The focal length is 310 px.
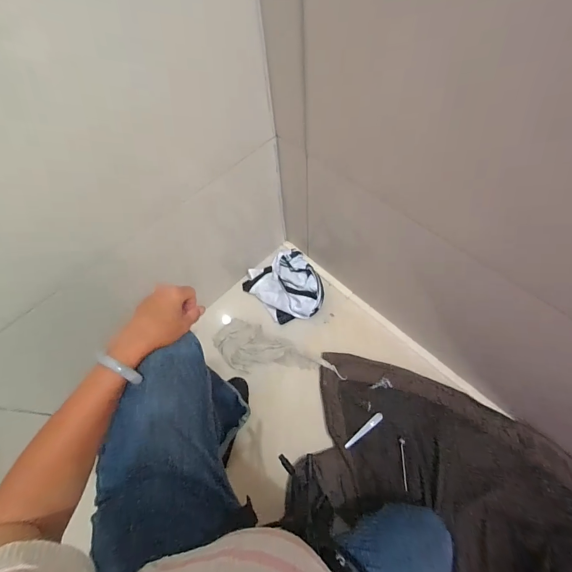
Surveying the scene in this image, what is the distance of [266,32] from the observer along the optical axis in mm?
526

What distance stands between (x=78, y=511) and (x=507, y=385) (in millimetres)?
923

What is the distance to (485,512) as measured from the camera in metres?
0.689

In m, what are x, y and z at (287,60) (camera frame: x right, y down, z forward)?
(0.003, -0.387, 0.535)

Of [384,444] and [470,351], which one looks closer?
[384,444]

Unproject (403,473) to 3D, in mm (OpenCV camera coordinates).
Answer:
(274, 436, 728)

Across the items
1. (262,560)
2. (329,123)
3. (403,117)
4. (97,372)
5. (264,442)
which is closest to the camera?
(262,560)

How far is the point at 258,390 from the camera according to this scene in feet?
2.767

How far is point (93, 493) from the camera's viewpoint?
0.427m

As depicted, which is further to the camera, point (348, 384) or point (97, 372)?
point (348, 384)

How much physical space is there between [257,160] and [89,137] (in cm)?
43.9

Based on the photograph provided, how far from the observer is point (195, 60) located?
646 mm

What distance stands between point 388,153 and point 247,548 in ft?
1.997

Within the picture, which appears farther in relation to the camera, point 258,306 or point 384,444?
point 258,306

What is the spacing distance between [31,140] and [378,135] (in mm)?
597

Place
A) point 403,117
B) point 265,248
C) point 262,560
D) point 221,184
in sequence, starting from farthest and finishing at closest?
point 265,248, point 221,184, point 403,117, point 262,560

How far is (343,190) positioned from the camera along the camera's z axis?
722 mm

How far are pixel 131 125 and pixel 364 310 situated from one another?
743 millimetres

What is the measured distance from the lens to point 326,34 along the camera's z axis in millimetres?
473

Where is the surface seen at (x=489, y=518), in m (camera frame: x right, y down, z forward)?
(0.444, 0.509, 0.683)

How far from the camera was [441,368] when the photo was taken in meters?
0.836

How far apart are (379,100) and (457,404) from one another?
714mm

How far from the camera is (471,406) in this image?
776mm
